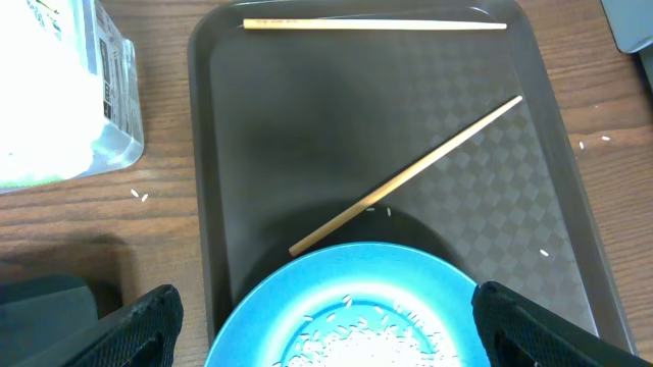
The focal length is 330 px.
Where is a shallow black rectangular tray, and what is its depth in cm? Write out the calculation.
Location: (324, 106)
Endpoints: (197, 175), (579, 175)
Span in the image = 579 − 197 = 382 px
Physical span ≈ 31.6 cm
Depth = focal length × physical span ÷ span in the image = 330 × 31.6 ÷ 382 = 27.3 cm
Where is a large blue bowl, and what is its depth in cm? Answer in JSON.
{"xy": [374, 290], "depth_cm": 24.0}
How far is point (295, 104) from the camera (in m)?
0.28
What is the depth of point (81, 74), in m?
0.18
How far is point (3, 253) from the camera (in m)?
0.24
